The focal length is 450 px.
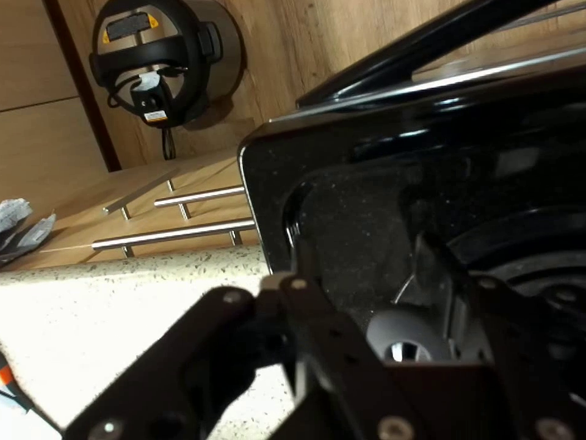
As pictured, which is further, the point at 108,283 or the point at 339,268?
the point at 108,283

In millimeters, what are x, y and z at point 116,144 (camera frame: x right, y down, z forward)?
(-483, -206, 1220)

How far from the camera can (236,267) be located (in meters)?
0.319

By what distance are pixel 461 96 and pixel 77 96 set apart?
3.762 ft

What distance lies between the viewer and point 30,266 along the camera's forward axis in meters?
0.533

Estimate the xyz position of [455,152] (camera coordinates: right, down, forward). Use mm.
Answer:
(71, -30, 198)

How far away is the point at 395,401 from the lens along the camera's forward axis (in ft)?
0.245

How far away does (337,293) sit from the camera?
0.243 metres

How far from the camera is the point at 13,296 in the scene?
1.327ft

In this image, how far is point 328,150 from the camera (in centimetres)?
20.9

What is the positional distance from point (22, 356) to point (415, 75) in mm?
436

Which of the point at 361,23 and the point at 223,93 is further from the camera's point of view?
the point at 223,93

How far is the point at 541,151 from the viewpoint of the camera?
0.189 m

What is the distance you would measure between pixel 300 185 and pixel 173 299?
17.7 cm

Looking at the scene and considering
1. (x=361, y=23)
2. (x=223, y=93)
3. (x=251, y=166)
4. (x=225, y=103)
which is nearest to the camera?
(x=251, y=166)

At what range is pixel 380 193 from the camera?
0.215 meters

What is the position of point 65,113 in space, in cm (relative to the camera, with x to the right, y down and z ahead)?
(-55.3, -25.8, 108.1)

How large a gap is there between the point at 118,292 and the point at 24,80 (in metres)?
0.858

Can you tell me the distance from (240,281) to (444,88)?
188 millimetres

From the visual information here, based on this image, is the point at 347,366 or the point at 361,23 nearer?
the point at 347,366

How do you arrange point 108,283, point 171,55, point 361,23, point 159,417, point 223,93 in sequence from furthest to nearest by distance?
1. point 223,93
2. point 361,23
3. point 171,55
4. point 108,283
5. point 159,417

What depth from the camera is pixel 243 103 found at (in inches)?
43.35

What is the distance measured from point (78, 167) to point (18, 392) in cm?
76.3
